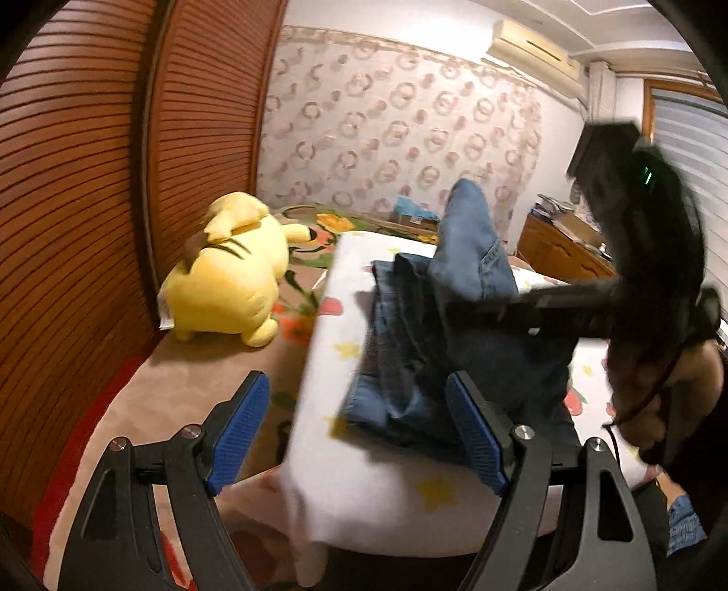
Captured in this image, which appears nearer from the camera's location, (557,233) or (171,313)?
(171,313)

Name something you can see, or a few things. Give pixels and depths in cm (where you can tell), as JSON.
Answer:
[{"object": "blue denim pants", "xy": [423, 364], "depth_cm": 19.7}, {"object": "yellow plush toy", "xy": [232, 282], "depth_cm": 42.1}, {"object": "brown slatted wardrobe doors", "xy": [91, 205]}, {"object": "wooden dresser", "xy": [564, 255], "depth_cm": 151.5}]

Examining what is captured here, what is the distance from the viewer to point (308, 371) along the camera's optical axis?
0.215m

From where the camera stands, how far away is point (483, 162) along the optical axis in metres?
1.737

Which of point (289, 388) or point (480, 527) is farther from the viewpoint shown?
point (289, 388)

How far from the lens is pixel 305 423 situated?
0.174m

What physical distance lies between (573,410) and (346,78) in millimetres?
2089

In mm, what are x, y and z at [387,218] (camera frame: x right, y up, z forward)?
(235, 656, 2046)

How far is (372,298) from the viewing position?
31.3cm

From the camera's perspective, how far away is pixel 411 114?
1604 millimetres

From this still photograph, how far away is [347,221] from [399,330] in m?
1.176

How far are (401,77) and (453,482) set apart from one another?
84.04 inches

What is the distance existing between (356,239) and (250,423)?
15.43 inches

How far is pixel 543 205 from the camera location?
176.1 cm

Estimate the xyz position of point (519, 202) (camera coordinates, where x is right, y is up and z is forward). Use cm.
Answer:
(130.9, 82.2, 187.7)

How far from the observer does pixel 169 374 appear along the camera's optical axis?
41.0 centimetres

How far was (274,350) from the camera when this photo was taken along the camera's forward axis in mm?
511
